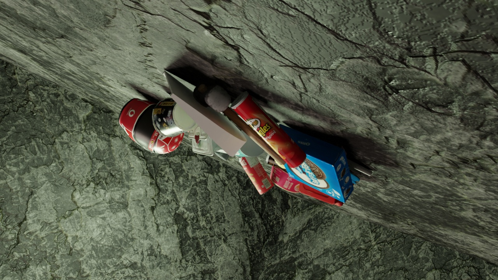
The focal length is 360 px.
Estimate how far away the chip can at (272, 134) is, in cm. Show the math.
Opposite edges: (237, 97), (302, 163)
True span across the view ≈ 21.7 cm
Apparent span = √((302 - 237)² + (163 - 97)²) = 93 px
Depth = focal length · true span / apparent span = 360 · 21.7 / 93 = 84.0 cm
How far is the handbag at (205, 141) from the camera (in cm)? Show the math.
Opposite edges: (197, 125), (226, 154)
True span across the view ≈ 14.1 cm
Apparent span = √((226 - 197)² + (154 - 125)²) = 41 px
Depth = focal length · true span / apparent span = 360 · 14.1 / 41 = 123.8 cm
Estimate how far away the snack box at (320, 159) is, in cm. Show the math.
Opposite edges: (279, 125), (345, 202)
True span across the view ≈ 28.1 cm
Apparent span = √((345 - 279)² + (202 - 125)²) = 101 px
Depth = focal length · true span / apparent span = 360 · 28.1 / 101 = 100.2 cm
